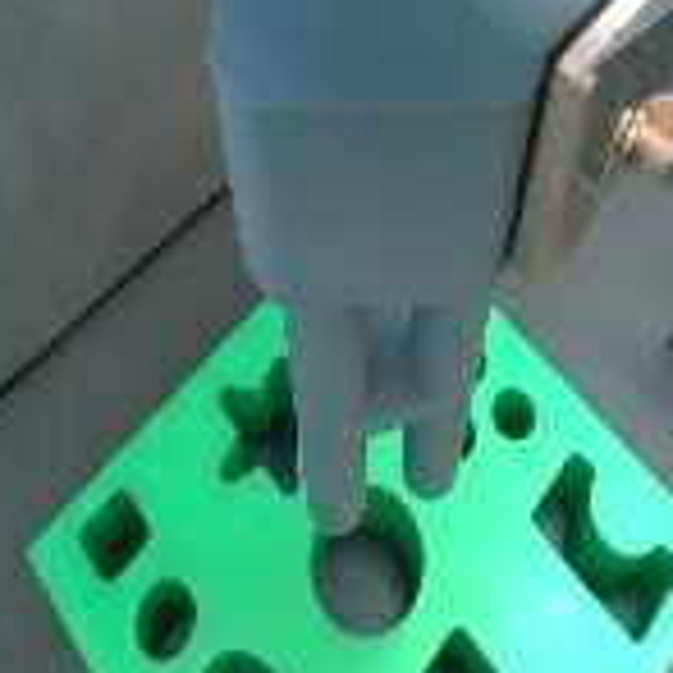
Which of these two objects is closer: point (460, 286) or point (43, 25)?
point (460, 286)

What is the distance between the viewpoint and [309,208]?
12.0cm

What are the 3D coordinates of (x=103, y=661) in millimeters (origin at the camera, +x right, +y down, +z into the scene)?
(-102, 106, 327)

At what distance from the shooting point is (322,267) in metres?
0.131

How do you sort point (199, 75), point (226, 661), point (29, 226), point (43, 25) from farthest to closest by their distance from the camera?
point (199, 75), point (29, 226), point (43, 25), point (226, 661)

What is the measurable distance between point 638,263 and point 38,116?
14.43 inches

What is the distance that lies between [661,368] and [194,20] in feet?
1.063

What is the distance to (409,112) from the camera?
0.350 ft

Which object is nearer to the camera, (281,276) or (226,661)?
(281,276)

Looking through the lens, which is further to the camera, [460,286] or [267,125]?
[460,286]

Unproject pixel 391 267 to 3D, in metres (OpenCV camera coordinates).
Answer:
(0.010, -0.010, 0.131)

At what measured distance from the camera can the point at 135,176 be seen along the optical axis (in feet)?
1.439

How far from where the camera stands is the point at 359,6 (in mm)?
114

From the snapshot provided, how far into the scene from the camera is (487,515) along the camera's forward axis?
0.346m

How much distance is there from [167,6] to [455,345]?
1.003 feet

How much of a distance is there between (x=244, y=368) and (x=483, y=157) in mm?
276

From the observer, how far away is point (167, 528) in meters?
0.348

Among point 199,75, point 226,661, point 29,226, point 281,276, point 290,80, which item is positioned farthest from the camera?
point 199,75

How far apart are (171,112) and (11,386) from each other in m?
0.155

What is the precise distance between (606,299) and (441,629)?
206 millimetres

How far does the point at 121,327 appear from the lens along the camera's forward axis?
17.62 inches

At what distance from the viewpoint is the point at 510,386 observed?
1.217 feet

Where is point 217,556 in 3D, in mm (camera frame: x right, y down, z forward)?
(-55, 76, 342)
